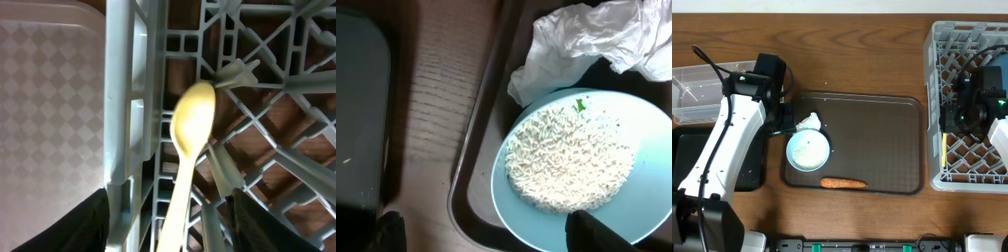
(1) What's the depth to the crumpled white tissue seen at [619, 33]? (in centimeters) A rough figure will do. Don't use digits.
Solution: Sixteen centimetres.
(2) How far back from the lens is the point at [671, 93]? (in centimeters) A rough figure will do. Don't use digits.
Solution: Twenty-two centimetres.
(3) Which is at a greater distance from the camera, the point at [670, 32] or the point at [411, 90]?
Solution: The point at [411, 90].
